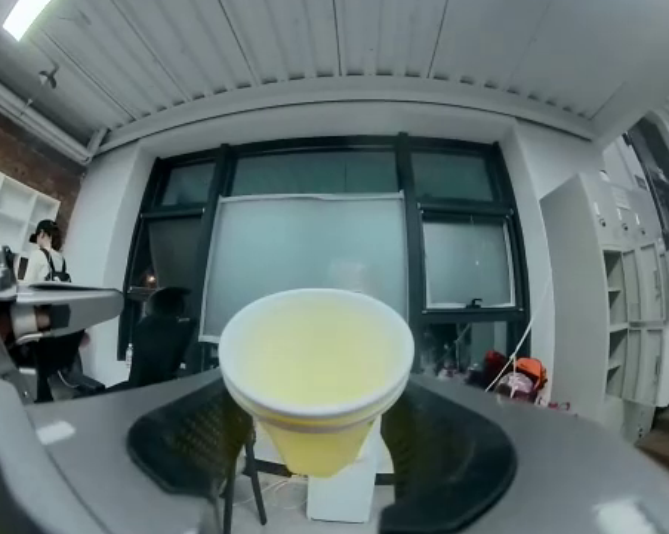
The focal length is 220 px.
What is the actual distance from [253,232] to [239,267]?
0.305m

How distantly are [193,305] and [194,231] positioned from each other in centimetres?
70.5

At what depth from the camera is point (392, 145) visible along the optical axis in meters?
1.827

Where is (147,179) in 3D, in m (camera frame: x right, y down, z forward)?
(-1.985, -0.935, 1.818)

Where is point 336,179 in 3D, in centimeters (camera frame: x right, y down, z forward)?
(2.6, -76.5, 187.3)

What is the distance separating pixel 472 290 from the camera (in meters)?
1.545

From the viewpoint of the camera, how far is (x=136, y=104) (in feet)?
4.629

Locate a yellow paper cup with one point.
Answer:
[317, 370]

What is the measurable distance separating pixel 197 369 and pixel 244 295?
0.740m

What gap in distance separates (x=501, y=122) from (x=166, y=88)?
9.655 feet

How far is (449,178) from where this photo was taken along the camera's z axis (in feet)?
5.963

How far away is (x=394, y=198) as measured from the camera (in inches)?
68.07

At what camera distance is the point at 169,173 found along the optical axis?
2031 mm

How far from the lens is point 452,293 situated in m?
1.552

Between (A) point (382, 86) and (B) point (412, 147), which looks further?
(B) point (412, 147)

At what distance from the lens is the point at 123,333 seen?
1.581 m

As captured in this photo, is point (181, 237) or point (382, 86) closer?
point (382, 86)
